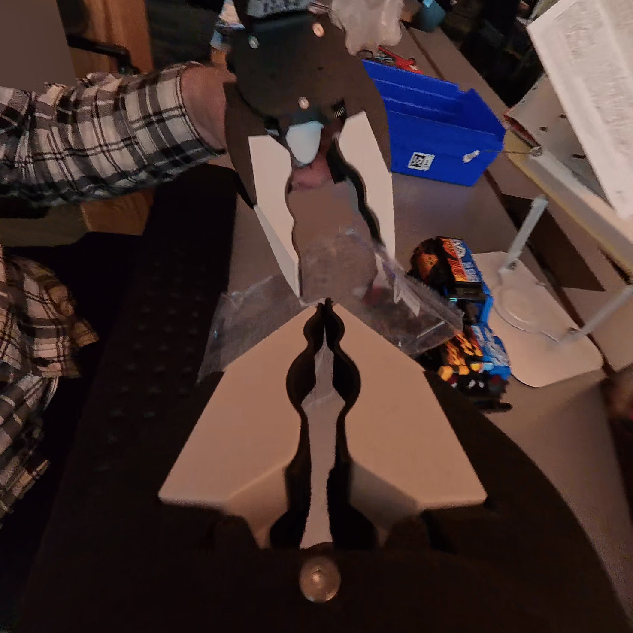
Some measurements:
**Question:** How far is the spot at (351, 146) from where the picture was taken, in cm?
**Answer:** 23.3 cm

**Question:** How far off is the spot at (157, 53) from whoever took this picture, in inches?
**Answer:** 97.0 in

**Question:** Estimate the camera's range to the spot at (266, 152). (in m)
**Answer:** 0.226 m

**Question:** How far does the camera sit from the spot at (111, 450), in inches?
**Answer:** 10.2 in

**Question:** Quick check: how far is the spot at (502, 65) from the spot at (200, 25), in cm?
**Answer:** 234.1 cm

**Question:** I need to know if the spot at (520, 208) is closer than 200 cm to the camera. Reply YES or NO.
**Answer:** YES

